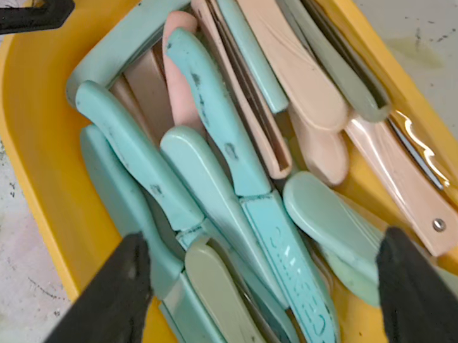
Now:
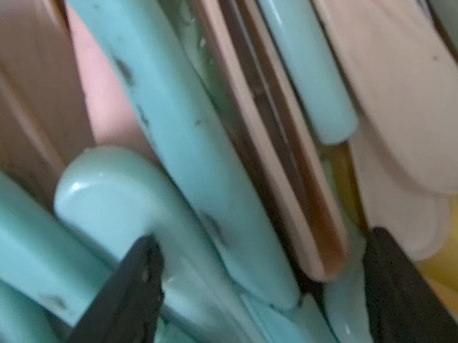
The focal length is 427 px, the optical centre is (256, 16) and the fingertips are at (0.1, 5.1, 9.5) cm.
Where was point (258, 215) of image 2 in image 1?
[247, 143]
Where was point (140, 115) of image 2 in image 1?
[199, 101]
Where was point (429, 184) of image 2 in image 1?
[318, 125]
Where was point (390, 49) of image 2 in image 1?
[295, 67]
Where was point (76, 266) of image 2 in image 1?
[166, 173]
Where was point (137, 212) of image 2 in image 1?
[192, 153]
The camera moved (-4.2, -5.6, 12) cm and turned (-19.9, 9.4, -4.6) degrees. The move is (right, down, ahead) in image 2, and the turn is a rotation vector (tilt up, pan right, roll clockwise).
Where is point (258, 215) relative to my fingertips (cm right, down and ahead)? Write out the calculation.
Same point in image 1: (247, 143)
Lens distortion: small
Corrected for the turn = (247, 143) rotated by (19.9, -9.4, 4.6) degrees = (173, -12)
Shift in y = -12 − 215 = -227 px
Pixels from centre = -12 − 16 = -28 px
Depth = (focal length × move down − pixels from centre × move ahead) ÷ shift = (427 × (-5.6) − (-28) × 12) ÷ (-227) = (-2391.2 − (-336)) ÷ (-227) = -2055.2 ÷ (-227) = 9.1 cm
Right of the camera ≈ 0.0 cm
Down from the camera ≈ 3.9 cm
Offset = (right, down, depth) − fingertips = (0.0, 3.9, 9.1) − (0.1, 5.1, 9.5) = (-0.1, -1.2, -0.4) cm
Would the fingertips close on that exact spot? maybe
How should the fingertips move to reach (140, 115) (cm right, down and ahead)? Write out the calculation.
Same point in image 1: (199, 101)
Lens distortion: small
Corrected for the turn = (199, 101) rotated by (19.9, -9.4, 4.6) degrees = (125, -57)
Shift in y = -57 − 115 = -172 px
Pixels from centre = -57 − 16 = -73 px
Depth = (focal length × move down − pixels from centre × move ahead) ÷ shift = (427 × (-5.6) − (-73) × 12) ÷ (-172) = (-2391.2 − (-876)) ÷ (-172) = -1515.2 ÷ (-172) = 8.8 cm
Right of the camera = (x − centre x) × depth ÷ focal length = (140 − 256) × 8.8 ÷ 427 = -2.4 cm
Down from the camera = (y − centre y) × depth ÷ focal length = (115 − 16) × 8.8 ÷ 427 = 2.0 cm
Offset = (right, down, depth) − fingertips = (-2.4, 2.0, 8.8) − (0.1, 5.1, 9.5) = (-2.5, -3.1, -0.7) cm
Would the fingertips close on that exact spot? no
